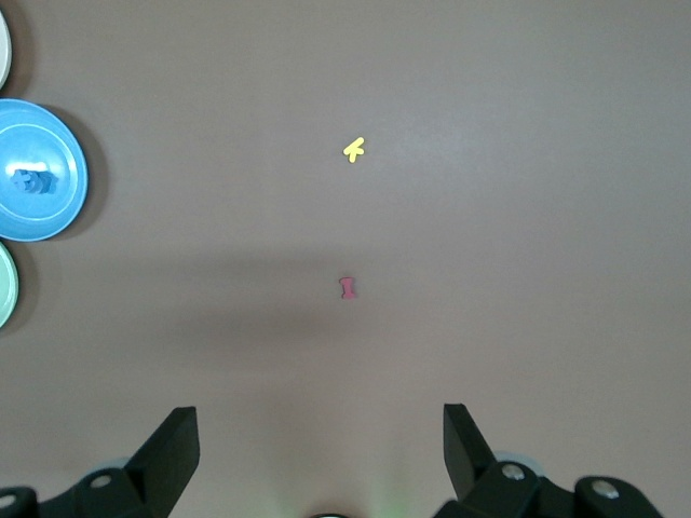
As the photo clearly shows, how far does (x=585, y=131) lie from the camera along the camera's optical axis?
58.2 centimetres

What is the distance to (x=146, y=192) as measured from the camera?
615mm

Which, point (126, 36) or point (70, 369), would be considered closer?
point (126, 36)

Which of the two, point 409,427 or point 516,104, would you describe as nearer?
point 516,104

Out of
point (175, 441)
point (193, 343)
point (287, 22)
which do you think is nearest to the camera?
point (175, 441)

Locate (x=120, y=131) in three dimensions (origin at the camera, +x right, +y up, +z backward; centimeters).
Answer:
(-33.0, 18.8, -60.1)

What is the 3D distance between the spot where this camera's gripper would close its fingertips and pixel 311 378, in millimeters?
510

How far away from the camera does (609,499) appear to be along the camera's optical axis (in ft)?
0.298

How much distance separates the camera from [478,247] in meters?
0.614

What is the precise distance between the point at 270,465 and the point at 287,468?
29mm

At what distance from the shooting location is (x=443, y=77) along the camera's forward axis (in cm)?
57.7

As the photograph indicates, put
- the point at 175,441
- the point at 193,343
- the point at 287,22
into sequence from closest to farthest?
1. the point at 175,441
2. the point at 287,22
3. the point at 193,343

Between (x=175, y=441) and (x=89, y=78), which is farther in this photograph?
(x=89, y=78)

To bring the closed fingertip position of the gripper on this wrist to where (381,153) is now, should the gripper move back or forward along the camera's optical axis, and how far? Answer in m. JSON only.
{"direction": "forward", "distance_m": 0.432}

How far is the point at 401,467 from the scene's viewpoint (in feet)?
2.225

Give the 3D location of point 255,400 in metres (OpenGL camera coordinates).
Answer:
(-0.148, -0.224, -0.666)

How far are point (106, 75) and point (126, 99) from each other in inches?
1.72

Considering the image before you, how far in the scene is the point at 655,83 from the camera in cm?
56.9

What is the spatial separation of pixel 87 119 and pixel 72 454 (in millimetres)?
545

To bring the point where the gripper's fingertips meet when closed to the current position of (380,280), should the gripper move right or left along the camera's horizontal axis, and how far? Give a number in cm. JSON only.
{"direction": "right", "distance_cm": 6.0}

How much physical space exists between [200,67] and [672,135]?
2.194ft

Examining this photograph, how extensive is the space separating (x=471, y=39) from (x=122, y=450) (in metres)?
0.833

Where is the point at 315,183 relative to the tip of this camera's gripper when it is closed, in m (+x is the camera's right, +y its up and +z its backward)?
(-0.036, 0.171, -0.442)

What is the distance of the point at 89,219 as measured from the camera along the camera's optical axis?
62.5 centimetres

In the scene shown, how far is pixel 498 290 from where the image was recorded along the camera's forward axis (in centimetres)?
62.4

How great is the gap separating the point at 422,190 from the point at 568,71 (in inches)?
10.02

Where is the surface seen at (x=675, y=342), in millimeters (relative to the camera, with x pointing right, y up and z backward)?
(498, -125, -629)
